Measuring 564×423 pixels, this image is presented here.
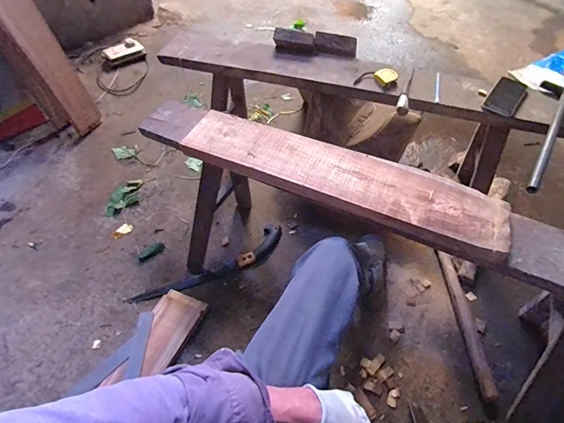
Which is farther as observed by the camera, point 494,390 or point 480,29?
point 480,29

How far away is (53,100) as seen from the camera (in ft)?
4.943

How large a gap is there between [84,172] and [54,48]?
1.664 ft

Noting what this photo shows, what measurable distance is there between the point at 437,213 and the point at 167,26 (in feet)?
6.727

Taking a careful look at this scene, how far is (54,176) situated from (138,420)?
1355mm

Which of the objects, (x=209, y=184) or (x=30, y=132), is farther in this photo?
(x=30, y=132)

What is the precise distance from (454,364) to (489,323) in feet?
0.548

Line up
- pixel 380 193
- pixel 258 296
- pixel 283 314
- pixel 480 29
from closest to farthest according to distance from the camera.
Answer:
1. pixel 283 314
2. pixel 380 193
3. pixel 258 296
4. pixel 480 29

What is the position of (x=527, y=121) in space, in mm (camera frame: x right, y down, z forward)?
(628, -229, 862)

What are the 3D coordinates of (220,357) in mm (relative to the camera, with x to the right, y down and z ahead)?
(-91, 217, 524)

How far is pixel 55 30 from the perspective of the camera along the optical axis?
167.7 centimetres

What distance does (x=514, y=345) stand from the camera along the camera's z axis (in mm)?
960

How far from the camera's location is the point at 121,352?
953 mm

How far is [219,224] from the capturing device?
1273 millimetres

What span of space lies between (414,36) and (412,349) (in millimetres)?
1903

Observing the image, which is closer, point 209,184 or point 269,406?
point 269,406

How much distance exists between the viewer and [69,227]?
126.3cm

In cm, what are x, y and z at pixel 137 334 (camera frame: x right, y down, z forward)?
(-40.2, 34.1, 98.1)

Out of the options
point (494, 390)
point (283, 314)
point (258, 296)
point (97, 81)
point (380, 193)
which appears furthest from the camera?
point (97, 81)

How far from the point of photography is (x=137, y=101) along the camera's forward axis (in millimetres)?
1646

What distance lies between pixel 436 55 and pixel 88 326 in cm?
212.8

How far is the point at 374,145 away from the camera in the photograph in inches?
42.27

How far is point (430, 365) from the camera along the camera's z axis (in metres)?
0.955
